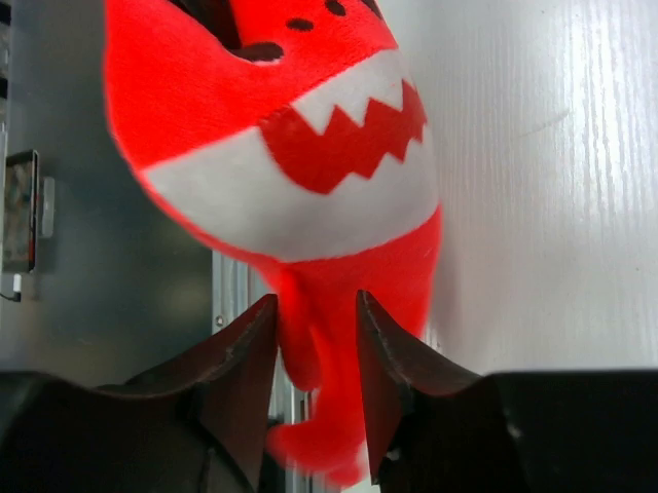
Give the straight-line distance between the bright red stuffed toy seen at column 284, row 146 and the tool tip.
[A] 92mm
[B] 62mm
[B]
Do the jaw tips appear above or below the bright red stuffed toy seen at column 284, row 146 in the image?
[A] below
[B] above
[A]
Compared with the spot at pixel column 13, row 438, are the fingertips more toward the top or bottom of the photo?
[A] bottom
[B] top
[B]
